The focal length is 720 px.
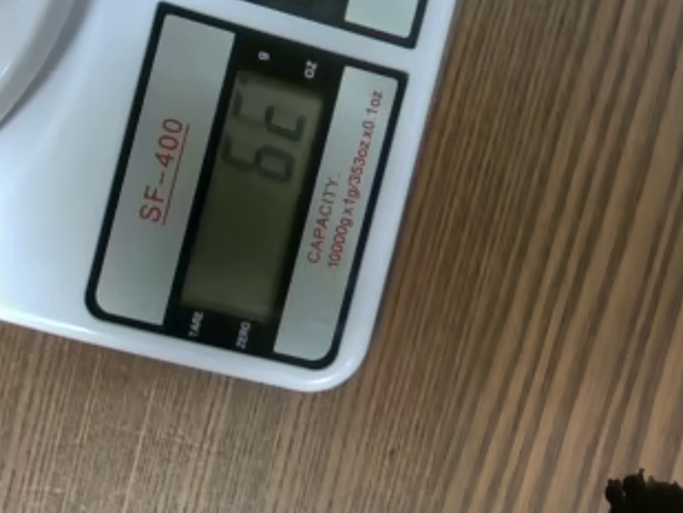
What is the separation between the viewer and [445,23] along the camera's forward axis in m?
0.158

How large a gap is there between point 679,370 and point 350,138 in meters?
0.100

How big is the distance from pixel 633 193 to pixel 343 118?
0.074 m

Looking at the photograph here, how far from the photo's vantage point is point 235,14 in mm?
151

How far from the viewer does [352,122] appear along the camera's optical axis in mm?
156

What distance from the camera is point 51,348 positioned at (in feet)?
0.558

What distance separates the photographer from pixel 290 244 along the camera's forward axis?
155 millimetres

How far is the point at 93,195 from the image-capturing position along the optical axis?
148 mm

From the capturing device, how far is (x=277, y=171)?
0.154 metres

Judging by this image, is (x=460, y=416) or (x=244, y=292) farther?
(x=460, y=416)

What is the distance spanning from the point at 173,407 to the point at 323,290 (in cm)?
5.0

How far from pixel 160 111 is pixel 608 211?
0.108m

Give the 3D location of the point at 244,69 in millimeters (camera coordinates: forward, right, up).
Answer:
(152, -21, 40)

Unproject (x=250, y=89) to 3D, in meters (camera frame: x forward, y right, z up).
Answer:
(0.152, -0.019, 0.035)

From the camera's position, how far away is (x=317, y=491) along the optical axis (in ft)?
0.575

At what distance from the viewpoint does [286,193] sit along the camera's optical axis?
0.155m

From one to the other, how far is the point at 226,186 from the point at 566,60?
0.088 meters

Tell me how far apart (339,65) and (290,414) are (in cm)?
8.3

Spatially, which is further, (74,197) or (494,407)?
(494,407)

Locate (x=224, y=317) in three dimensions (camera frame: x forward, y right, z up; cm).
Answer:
(15.4, -2.5, -1.3)

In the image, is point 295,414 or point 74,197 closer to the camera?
point 74,197
